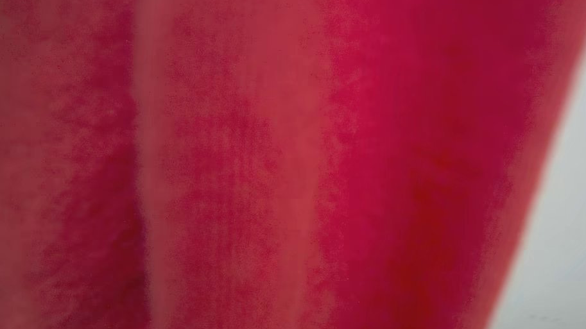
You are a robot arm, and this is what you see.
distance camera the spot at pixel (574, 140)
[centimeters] 43.5 cm
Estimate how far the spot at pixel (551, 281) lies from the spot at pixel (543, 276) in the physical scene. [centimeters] 1.4 cm
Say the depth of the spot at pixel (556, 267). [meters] 0.472 m
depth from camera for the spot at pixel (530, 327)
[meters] 0.513 m
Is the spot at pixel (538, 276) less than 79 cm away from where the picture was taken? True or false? true
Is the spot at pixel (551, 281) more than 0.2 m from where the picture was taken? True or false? true
